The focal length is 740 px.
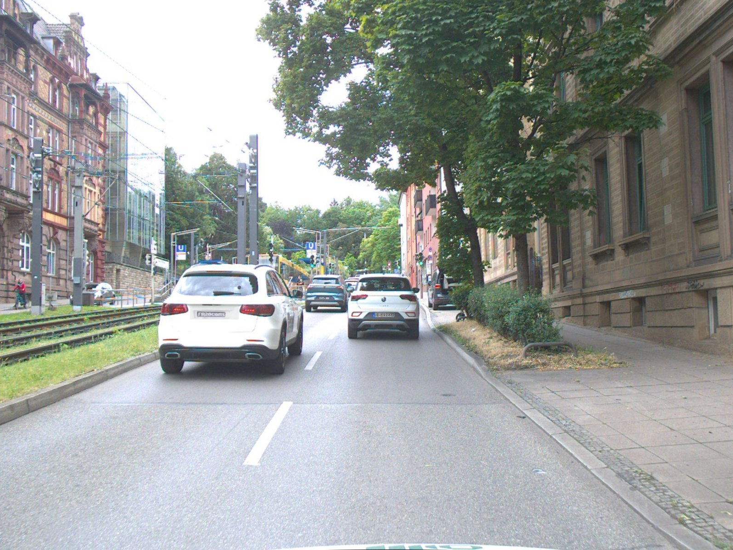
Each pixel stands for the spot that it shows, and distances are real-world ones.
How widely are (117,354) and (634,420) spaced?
8515mm

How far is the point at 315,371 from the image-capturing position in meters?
11.7

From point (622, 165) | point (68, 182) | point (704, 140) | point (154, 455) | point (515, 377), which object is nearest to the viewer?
point (154, 455)

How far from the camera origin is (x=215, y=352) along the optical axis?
396 inches

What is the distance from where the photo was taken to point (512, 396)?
939 cm

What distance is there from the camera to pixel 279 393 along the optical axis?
31.9 ft

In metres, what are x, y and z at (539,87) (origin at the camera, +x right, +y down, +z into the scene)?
(2.67, -2.76, 11.32)

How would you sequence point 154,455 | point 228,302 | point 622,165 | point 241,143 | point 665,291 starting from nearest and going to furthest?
point 154,455
point 228,302
point 665,291
point 622,165
point 241,143

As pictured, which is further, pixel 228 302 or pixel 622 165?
pixel 622 165

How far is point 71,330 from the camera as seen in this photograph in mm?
19524

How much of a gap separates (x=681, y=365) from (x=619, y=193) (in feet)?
20.3

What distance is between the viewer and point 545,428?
7549 mm

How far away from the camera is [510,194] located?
1208 cm

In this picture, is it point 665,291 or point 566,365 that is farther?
point 665,291

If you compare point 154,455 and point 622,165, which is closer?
point 154,455

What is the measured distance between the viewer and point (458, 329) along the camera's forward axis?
17997 millimetres

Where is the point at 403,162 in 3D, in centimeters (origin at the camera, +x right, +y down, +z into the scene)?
(119, -339, 2340)

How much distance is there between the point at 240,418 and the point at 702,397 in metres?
5.28

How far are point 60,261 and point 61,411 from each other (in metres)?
51.7

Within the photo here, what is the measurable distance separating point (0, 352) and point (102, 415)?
762 cm

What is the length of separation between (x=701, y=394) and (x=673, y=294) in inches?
208

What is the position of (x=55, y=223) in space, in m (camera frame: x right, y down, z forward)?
(-22.77, -3.56, 54.81)

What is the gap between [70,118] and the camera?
57801mm
